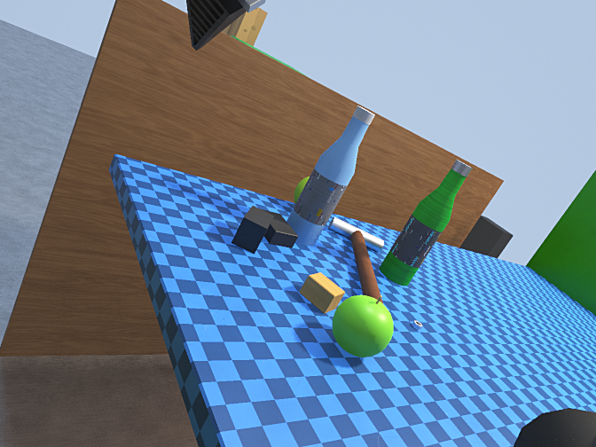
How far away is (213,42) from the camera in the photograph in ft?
3.09

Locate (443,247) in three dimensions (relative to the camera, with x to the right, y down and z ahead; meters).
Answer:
(0.393, 0.066, 1.153)

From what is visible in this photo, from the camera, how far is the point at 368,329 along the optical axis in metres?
0.45

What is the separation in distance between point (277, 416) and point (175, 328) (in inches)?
4.80

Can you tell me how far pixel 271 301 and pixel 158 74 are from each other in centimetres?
63.3

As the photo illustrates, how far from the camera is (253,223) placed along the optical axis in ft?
1.91

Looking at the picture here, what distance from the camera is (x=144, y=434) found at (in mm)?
1092

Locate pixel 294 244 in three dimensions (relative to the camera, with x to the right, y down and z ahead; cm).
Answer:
(-0.5, 3.2, 67.1)

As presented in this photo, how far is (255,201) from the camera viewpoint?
78.5 centimetres

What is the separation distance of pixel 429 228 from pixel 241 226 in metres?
0.32

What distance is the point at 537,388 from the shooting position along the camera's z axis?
2.069 ft

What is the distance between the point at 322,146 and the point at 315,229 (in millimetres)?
554

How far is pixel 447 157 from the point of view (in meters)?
1.46

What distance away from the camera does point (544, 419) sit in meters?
0.31

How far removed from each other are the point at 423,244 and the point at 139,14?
684 mm

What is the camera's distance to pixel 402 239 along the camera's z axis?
2.424 ft

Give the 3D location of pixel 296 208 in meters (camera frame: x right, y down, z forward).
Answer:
(-0.001, -0.023, 0.703)
